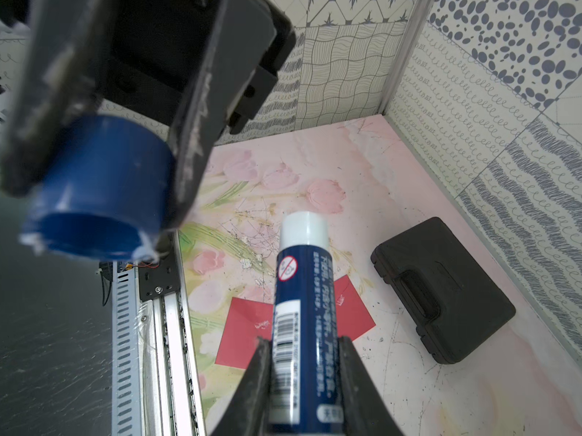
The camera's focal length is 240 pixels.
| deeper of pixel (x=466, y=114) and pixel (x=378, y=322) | pixel (x=466, y=114) |
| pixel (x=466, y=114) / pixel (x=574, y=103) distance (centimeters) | 20.4 |
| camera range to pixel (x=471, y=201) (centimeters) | 64.3 |
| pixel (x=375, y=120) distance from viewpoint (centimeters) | 82.4 |
